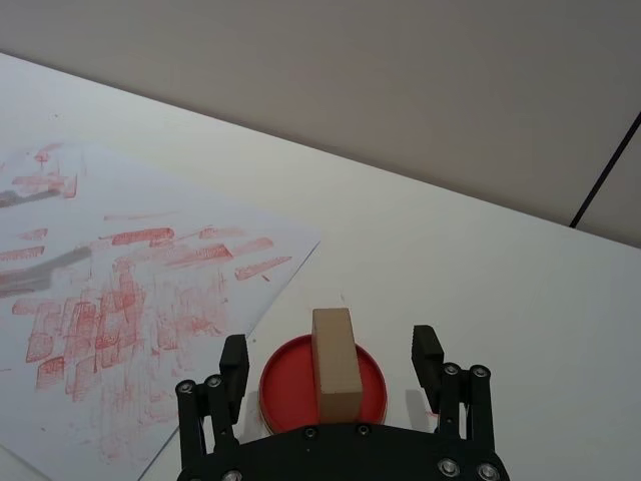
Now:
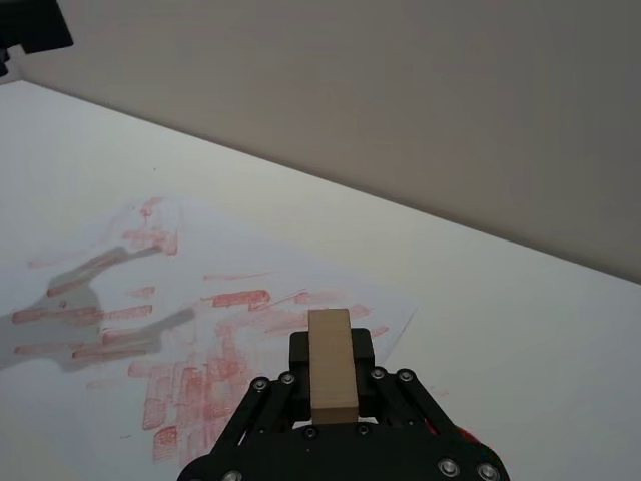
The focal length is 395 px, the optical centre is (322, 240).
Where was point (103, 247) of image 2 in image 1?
out of view
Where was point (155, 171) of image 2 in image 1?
[55, 118]
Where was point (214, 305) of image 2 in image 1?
[113, 243]
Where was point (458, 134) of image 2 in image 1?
[366, 73]
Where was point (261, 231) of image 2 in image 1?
[169, 174]
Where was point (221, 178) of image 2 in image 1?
[130, 124]
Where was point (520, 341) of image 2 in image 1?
[417, 264]
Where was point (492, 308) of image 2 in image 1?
[394, 236]
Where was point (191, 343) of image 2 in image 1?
[86, 279]
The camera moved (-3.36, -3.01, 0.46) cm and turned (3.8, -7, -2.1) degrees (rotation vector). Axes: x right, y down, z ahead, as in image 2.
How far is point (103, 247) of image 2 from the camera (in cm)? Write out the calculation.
Match in image 1: out of view, so can't triangulate
Depth ~ 32.6 cm
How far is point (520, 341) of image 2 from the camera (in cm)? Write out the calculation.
Match in image 1: (417, 264)
Lens distortion: small
With the camera's turn undone = (417, 264) rotated by (-3.8, 7, 2.1) degrees = (469, 296)
Disparity in x = 469 - 520 = -51 px
Pixels from centre = 469 - 322 = 147 px
Depth = (focal length * move right - pixels from centre * move ahead) / disparity = (395 * (-3.36) - 147 * 0.46) / (-51) = (-1327.2 - 67.62) / (-51) = -1394.82 / (-51) = 27.3 cm
